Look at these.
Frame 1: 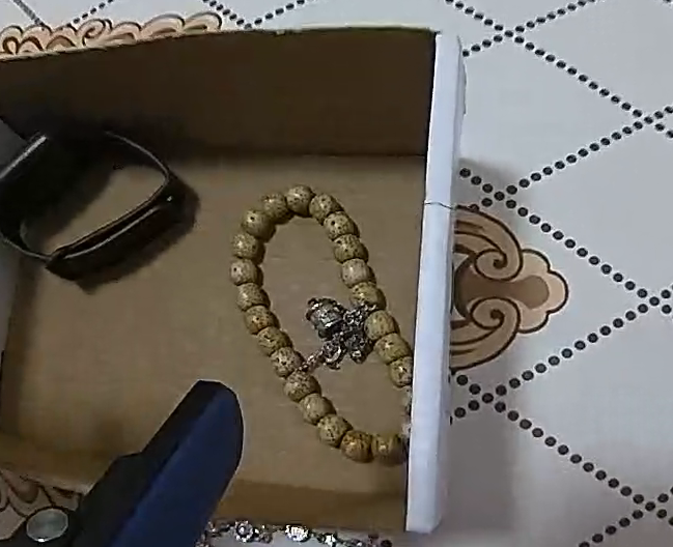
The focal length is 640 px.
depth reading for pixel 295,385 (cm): 20
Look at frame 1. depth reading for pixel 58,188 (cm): 23
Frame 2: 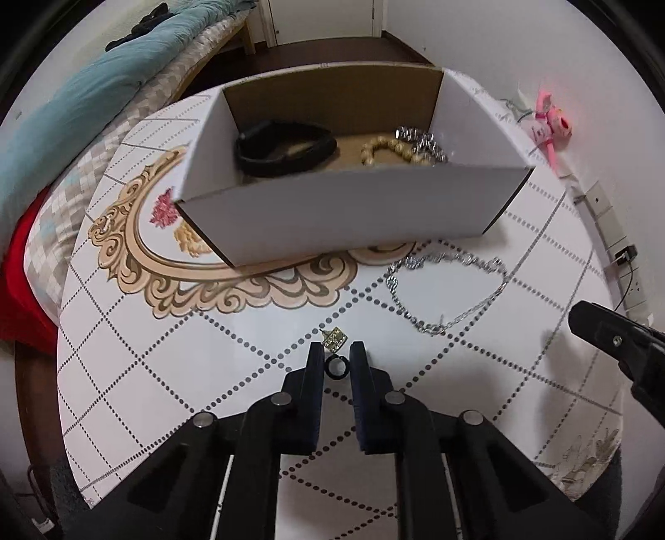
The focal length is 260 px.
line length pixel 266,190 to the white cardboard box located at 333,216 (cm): 4
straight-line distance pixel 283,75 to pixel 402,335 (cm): 19
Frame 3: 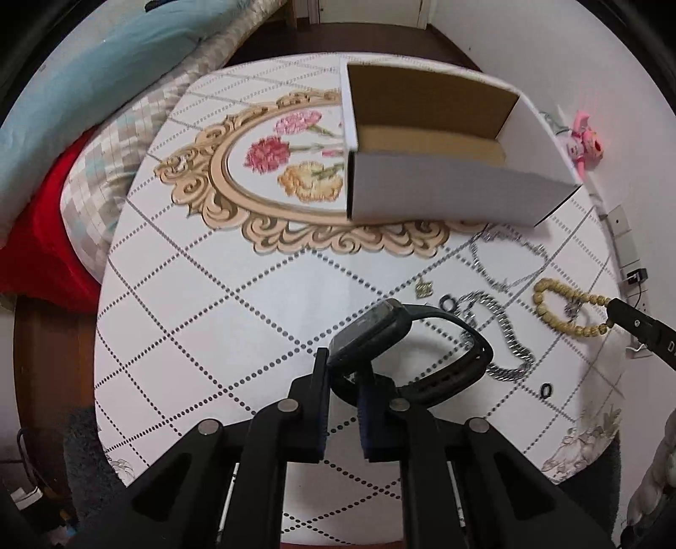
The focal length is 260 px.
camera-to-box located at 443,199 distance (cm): 16
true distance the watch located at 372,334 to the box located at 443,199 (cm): 12
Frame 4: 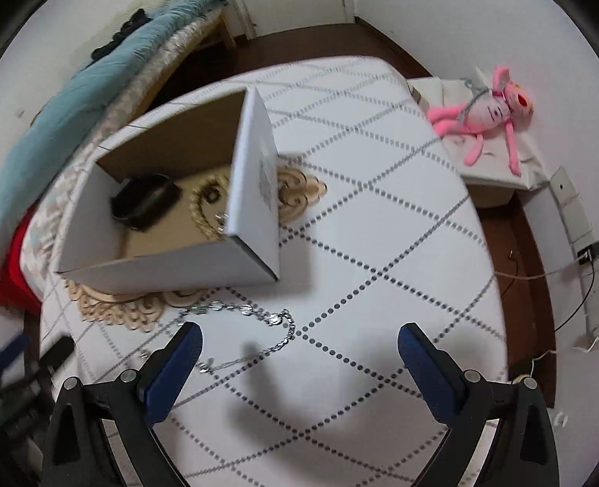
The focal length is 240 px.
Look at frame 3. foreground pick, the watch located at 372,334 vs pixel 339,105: watch located at 372,334
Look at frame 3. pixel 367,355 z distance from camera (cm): 10
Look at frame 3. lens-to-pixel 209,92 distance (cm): 25
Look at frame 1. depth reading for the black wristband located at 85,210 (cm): 24
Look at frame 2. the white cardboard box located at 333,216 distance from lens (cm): 12
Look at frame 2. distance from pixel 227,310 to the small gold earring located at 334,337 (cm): 7
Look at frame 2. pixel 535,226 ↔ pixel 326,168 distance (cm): 18
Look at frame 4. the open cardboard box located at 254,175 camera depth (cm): 12
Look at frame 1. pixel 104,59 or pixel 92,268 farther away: pixel 92,268
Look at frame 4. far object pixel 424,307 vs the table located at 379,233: table located at 379,233
